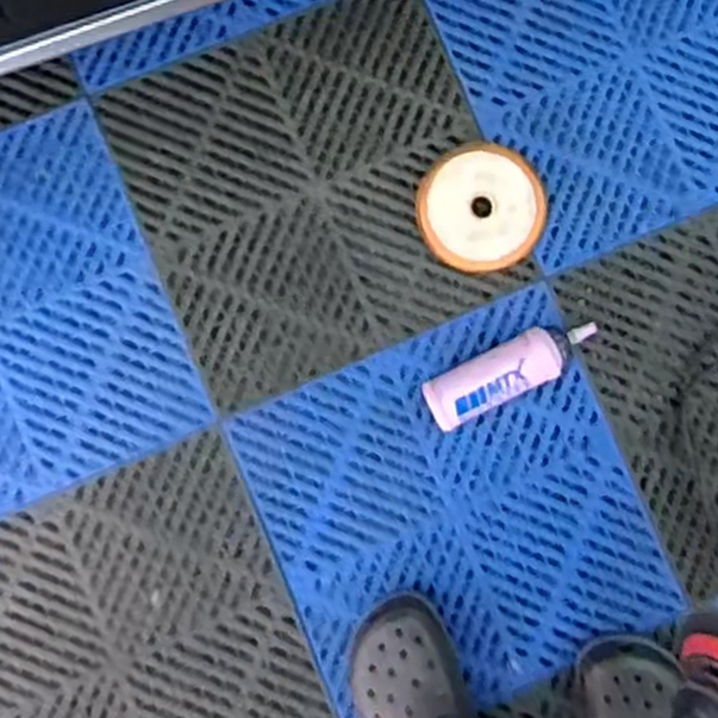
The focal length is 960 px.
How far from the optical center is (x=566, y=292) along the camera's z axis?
3.561ft

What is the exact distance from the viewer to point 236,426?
1.126m

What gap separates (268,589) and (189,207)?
1.428ft

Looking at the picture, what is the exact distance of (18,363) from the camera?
3.759 feet

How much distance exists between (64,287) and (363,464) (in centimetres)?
39.5

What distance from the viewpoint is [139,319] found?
1130mm

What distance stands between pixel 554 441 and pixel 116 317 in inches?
20.30

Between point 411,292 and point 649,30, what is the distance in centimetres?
42.1

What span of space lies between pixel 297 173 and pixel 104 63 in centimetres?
26.1

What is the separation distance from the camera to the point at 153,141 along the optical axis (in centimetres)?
111.4

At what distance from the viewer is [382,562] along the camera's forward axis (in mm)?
1122

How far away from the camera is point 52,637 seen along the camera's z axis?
115.8 cm

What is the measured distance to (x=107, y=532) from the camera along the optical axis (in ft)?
3.767

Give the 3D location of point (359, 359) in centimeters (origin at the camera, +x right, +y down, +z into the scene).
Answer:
(0.2, -0.3, 110.8)

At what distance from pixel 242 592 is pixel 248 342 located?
0.897 ft

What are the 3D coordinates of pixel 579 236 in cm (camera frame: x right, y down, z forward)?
(25.5, -14.2, 108.1)

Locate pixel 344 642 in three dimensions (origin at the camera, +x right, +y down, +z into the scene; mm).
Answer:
(-10, 303, 1119)

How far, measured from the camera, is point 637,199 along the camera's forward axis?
1.077 meters
